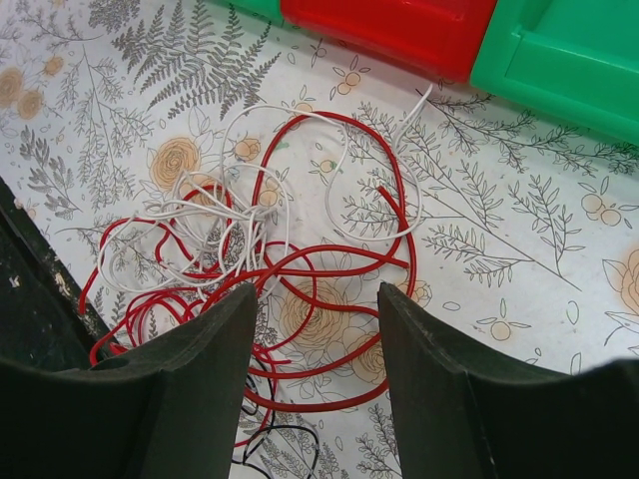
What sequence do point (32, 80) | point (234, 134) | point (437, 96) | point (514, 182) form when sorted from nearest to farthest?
point (514, 182) → point (437, 96) → point (234, 134) → point (32, 80)

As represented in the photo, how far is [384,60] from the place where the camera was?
9.44 inches

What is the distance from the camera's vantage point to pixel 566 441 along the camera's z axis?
0.041 m

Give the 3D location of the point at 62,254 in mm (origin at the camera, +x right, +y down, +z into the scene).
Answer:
(-193, 8, 292)

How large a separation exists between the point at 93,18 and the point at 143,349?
1.196 feet

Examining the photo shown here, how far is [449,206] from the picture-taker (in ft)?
0.693

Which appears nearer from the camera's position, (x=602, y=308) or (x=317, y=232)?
(x=602, y=308)

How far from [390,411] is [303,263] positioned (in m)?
0.093

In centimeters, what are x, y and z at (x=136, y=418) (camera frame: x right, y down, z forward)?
(-2.5, 2.4, 5.4)

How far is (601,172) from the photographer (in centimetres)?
19.2

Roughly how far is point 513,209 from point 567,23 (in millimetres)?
105

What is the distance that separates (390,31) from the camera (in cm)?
20.4

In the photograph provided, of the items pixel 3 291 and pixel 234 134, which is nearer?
pixel 234 134

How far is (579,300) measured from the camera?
184 millimetres

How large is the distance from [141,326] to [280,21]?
0.228 meters

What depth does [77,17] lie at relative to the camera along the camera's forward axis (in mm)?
340

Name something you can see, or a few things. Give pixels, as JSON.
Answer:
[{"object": "red cables", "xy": [301, 274]}]

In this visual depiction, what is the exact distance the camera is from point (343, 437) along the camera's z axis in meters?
0.205
